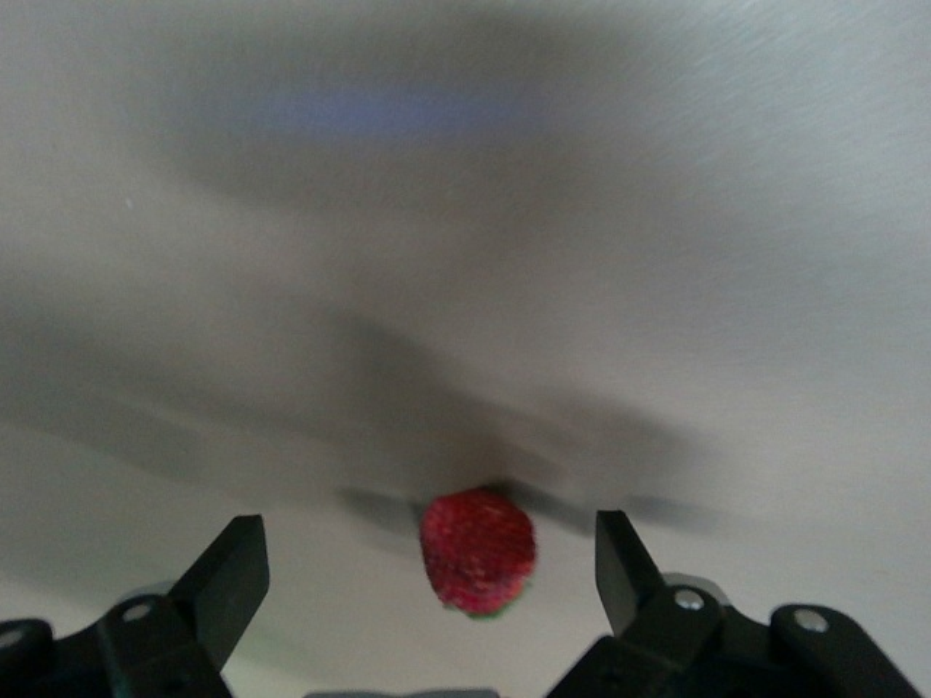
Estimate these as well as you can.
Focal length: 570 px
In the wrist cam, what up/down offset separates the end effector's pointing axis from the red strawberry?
up by 12 mm
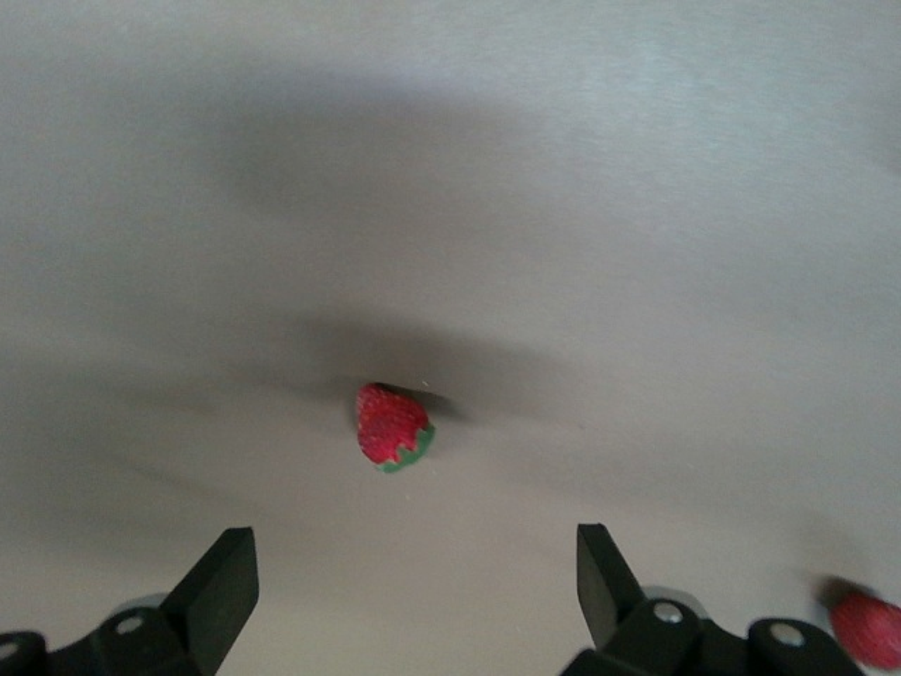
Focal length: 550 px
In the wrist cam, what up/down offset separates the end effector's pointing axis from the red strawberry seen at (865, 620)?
down by 76 mm
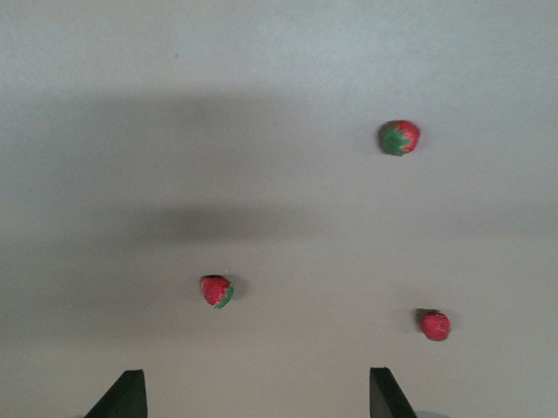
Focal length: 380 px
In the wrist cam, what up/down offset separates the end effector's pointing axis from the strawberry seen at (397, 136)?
up by 128 mm
